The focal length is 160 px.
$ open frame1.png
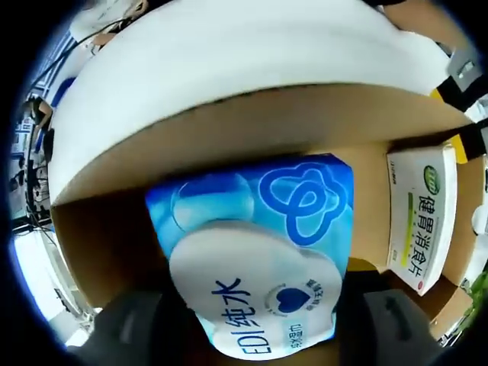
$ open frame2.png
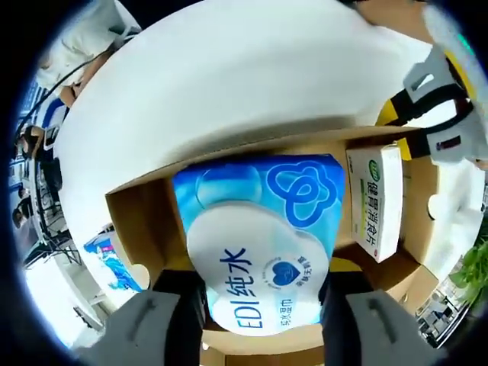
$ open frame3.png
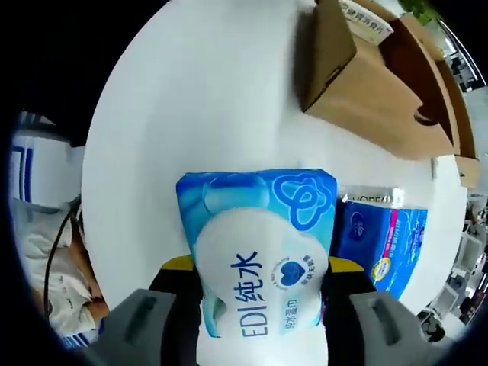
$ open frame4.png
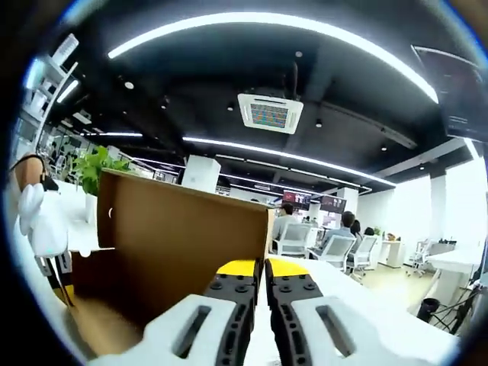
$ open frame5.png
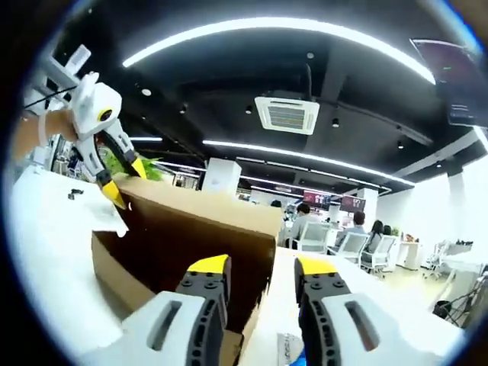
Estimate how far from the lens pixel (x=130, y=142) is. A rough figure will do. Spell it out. twenty centimetres
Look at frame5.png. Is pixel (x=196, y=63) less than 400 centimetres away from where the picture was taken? yes
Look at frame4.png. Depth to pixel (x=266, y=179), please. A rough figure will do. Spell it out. five hundred seventy-four centimetres
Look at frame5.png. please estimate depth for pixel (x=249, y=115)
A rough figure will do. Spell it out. two hundred ninety-six centimetres
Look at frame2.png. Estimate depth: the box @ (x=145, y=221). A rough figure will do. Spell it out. thirteen centimetres
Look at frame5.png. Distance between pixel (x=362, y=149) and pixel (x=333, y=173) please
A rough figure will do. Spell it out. one hundred seventy-four centimetres
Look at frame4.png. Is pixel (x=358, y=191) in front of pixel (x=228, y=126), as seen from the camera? no
